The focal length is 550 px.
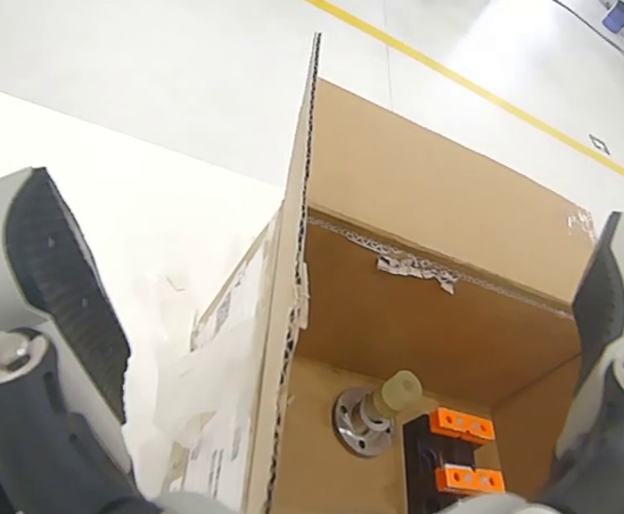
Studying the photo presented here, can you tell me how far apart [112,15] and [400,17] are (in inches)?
61.47

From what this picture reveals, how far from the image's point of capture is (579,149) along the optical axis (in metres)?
2.790

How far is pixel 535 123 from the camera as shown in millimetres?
2690

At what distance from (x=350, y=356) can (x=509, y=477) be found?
0.179m

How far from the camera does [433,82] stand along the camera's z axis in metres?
2.387

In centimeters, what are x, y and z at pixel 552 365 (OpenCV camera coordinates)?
(20.8, 9.4, 46.9)

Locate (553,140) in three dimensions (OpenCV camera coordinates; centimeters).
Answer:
(125.1, -59.7, 268.8)

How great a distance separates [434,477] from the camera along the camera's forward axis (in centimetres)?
43.6

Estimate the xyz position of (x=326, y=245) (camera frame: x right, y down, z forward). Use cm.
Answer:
(0.9, -0.8, 36.4)

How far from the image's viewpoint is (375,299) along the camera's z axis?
1.348 feet

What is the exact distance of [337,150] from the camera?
14.72 inches

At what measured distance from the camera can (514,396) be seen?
507mm

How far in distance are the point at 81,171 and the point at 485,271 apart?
1.137 feet

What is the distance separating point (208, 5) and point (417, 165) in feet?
5.636

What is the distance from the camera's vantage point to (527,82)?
9.797ft

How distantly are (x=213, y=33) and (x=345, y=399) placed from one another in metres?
1.612

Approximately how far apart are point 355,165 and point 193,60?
1439 mm

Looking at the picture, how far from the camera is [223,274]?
48.8 centimetres
